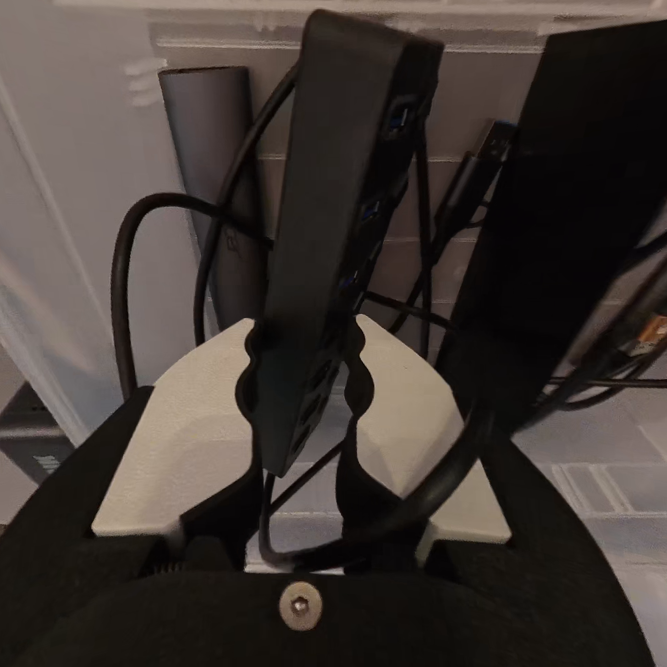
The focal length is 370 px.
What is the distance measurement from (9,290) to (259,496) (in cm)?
19.1

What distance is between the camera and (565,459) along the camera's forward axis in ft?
0.732

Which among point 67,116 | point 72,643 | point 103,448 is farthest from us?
point 67,116

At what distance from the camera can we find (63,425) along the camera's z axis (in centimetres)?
9.1

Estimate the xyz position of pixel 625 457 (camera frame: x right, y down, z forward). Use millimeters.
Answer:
(168, 73, 228)

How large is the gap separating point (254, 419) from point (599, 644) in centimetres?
12.3

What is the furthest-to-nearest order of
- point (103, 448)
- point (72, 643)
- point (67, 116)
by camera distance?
1. point (67, 116)
2. point (103, 448)
3. point (72, 643)

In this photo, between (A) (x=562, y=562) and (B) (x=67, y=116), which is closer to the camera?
(A) (x=562, y=562)

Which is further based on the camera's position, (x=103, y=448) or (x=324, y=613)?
(x=103, y=448)

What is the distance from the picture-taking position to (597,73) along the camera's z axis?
109 millimetres

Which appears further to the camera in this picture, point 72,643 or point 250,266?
point 250,266

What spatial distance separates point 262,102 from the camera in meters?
0.136

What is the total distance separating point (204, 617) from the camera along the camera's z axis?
45 millimetres

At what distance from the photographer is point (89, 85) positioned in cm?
12.9

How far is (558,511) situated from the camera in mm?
68

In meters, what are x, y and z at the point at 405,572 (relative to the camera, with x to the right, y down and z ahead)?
(0.011, 0.036, 0.056)

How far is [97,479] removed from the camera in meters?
0.065

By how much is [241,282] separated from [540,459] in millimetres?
196

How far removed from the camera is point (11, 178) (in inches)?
5.74

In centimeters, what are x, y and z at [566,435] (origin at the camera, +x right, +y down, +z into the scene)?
(13.9, 6.3, 23.4)

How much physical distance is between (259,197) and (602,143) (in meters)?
0.110

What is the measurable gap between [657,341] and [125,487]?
25.2cm

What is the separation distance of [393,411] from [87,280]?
17.2 centimetres
